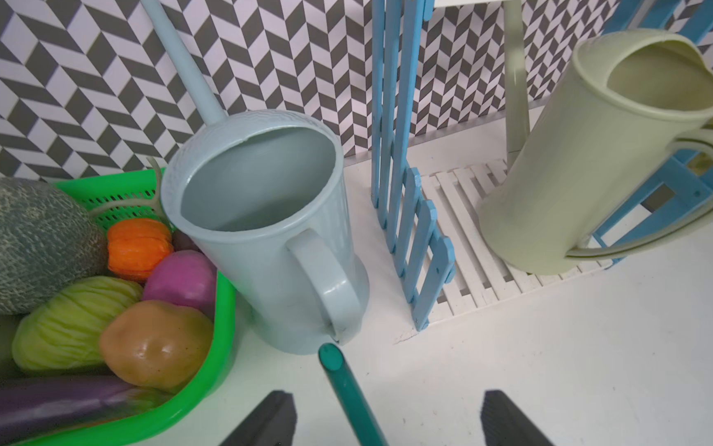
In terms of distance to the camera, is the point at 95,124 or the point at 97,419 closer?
the point at 97,419

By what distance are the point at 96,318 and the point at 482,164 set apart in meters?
0.532

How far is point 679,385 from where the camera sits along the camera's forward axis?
0.299 metres

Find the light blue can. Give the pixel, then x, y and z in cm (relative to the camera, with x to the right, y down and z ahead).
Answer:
(261, 232), at (-5.4, 0.5, 16.0)

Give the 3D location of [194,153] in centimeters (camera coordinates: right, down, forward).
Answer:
(-9.9, -4.0, 17.2)

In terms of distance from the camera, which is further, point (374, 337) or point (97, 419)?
point (374, 337)

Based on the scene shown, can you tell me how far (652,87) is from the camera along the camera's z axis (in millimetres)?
234

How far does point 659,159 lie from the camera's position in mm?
228

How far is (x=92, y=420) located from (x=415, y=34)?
0.373 m

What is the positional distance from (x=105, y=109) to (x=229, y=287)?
0.261 metres

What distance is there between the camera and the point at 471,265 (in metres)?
0.374

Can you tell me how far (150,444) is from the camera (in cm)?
27.3

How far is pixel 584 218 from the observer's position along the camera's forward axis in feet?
0.935

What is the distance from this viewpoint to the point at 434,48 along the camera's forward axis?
0.428m

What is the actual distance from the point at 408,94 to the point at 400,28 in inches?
2.40

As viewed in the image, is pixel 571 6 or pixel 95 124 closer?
pixel 95 124

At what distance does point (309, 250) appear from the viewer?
158mm

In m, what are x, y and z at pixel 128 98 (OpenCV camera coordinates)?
(-0.268, -0.136, 0.330)
